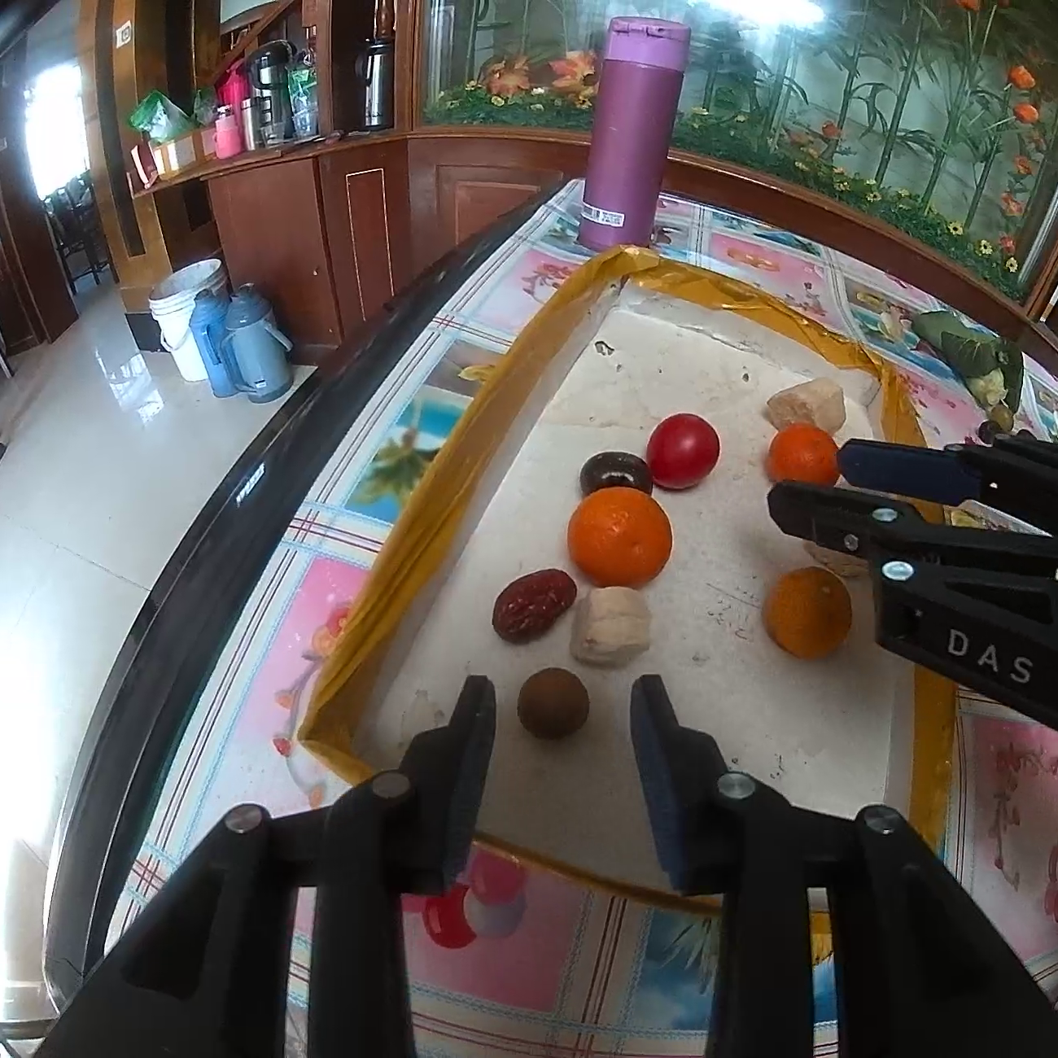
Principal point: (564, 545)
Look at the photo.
Write the position of the red date relative to the camera as x, y, z, in centimeters, using the axes x right, y down, z forward. [-0.8, 1.4, 15.7]
in camera coordinates (x right, y down, z forward), what is the position of the purple flask? use centimeters. [5.1, -32.2, 27.4]
What are the camera-frame x, y, z coordinates of the dark plum, in centimeters? The axes are x right, y down, z forward. [2.0, -3.3, 18.5]
